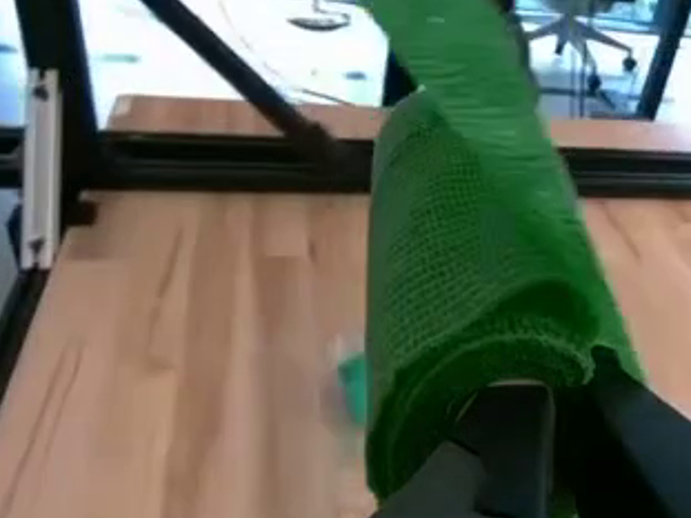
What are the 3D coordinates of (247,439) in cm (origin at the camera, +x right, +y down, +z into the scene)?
(-5.6, 11.0, 45.9)

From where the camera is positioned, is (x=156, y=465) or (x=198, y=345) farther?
(x=198, y=345)

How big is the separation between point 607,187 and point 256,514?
1.604ft

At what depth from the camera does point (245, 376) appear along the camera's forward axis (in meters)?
0.50

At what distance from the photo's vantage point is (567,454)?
0.09 metres

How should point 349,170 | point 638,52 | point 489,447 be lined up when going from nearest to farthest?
point 489,447, point 349,170, point 638,52

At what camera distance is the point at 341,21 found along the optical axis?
3.35 metres

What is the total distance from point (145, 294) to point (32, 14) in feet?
0.72

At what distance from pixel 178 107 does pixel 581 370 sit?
0.75m

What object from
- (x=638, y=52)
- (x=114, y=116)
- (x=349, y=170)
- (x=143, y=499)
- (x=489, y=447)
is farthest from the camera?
(x=638, y=52)

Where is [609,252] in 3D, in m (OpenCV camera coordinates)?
(0.246, -0.006, 0.636)

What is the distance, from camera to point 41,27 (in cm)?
58.1

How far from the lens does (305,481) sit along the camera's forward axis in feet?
1.42

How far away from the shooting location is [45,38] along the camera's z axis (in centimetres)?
58.8

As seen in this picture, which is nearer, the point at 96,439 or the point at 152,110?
the point at 96,439

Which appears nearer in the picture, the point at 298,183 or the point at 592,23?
the point at 298,183

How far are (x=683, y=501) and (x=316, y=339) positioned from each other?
47.7 centimetres

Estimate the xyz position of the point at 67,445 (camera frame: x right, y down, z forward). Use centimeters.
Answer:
(-15.5, 10.8, 45.4)

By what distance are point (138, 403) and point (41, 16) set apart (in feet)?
0.98

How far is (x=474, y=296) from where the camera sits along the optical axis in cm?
9.9

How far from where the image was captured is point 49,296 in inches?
21.98

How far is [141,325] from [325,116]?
34.9cm

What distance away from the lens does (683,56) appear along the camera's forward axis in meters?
3.32
